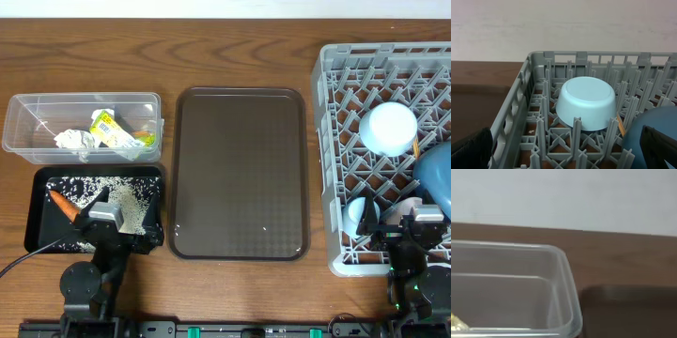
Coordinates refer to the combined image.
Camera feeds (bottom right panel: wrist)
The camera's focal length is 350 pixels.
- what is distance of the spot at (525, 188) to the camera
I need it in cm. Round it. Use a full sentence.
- Relative to the camera, the spot at (525, 188) sits at a depth of 60 cm.
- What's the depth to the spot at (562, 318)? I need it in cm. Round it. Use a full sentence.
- The spot at (562, 318) lies at roughly 29 cm from the camera.
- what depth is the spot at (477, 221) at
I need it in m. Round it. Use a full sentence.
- From the viewpoint of this photo, the spot at (477, 221) is 0.62 m away.
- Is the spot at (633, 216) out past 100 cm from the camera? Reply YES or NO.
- NO
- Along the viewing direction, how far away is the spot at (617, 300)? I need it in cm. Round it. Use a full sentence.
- From where the picture was taken, the spot at (617, 300) is about 44 cm away.
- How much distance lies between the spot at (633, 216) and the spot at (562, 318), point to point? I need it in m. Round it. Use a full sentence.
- The spot at (562, 318) lies at a distance from the spot at (633, 216) of about 0.39 m.
